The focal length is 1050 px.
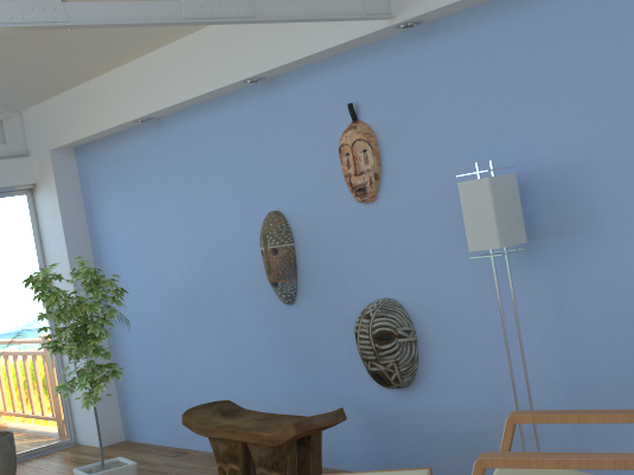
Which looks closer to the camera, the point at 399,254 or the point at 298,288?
the point at 399,254

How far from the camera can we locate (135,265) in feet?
23.7

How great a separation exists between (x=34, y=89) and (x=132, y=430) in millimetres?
2549

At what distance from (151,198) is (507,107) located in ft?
9.97

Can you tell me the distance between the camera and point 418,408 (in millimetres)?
5287

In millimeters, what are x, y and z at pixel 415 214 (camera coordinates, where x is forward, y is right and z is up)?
(5110, 472, 108)

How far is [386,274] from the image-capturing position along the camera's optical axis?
5321 millimetres

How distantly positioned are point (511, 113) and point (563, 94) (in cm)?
28

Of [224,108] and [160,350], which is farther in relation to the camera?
[160,350]

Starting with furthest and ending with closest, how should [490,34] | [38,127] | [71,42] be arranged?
[38,127]
[71,42]
[490,34]

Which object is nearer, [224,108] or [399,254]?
[399,254]

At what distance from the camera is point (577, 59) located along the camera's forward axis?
4302mm

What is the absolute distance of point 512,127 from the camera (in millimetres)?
4595

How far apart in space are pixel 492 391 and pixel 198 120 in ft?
8.43

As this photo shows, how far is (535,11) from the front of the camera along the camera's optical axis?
442 centimetres

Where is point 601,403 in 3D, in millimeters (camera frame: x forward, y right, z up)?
(4454, 1182, -692)

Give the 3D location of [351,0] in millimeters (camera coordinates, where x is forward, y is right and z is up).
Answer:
(4613, 148, 1034)

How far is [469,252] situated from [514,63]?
894 millimetres

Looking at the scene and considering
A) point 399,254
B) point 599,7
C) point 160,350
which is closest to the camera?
point 599,7

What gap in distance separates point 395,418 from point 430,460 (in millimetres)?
289

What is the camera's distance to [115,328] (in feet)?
24.8

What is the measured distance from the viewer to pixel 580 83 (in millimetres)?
4310

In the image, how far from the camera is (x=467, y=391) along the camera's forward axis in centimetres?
502
